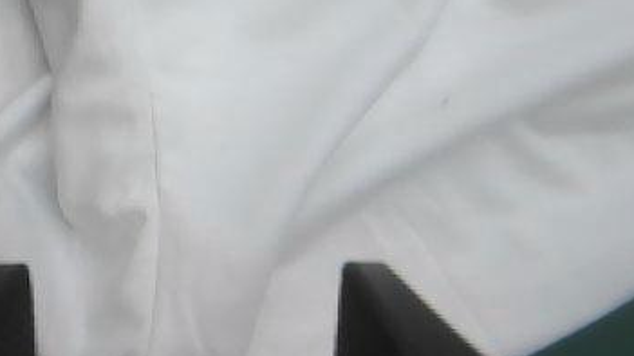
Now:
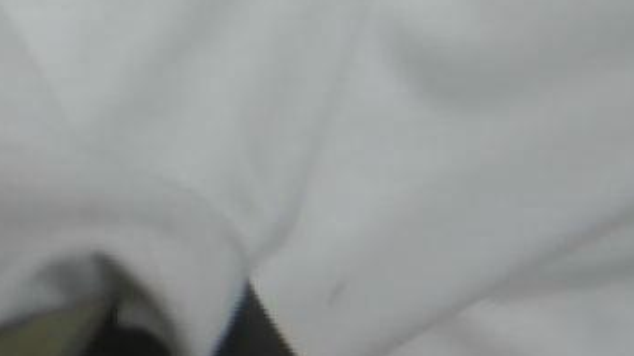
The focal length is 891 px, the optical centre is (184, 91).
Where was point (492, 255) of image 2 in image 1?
[540, 96]
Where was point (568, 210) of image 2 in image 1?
[588, 76]
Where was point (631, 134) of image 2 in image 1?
[629, 39]
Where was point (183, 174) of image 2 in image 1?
[356, 27]
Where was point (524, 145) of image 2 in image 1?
[562, 39]
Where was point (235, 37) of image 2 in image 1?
out of view
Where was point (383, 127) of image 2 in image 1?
[475, 21]
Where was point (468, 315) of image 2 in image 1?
[525, 141]
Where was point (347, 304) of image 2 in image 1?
[450, 115]
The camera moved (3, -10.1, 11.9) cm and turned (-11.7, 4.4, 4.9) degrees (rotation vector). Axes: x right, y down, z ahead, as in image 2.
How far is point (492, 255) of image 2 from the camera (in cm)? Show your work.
Same point in image 1: (540, 96)
Lens distortion: small
With the camera's turn undone = (540, 96) rotated by (11.7, -4.4, -4.9) degrees = (461, -114)
Disparity in y = -114 - 255 = -369 px
Pixels from centre = -114 - 91 = -205 px
Depth = (focal length × move down - pixels from centre × move ahead) / disparity = (891 × (-10.1) - (-205) × 11.9) / (-369) = (-8999.1 - (-2439.5)) / (-369) = -6559.6 / (-369) = 17.8 cm
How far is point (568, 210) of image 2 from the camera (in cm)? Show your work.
Same point in image 1: (588, 76)
Lens distortion: small
With the camera's turn undone = (588, 76) rotated by (11.7, -4.4, -4.9) degrees = (508, -138)
Disparity in y = -138 - 210 = -348 px
Pixels from centre = -138 - 91 = -229 px
Depth = (focal length × move down - pixels from centre × move ahead) / disparity = (891 × (-10.1) - (-229) × 11.9) / (-348) = (-8999.1 - (-2725.1)) / (-348) = -6274 / (-348) = 18.0 cm
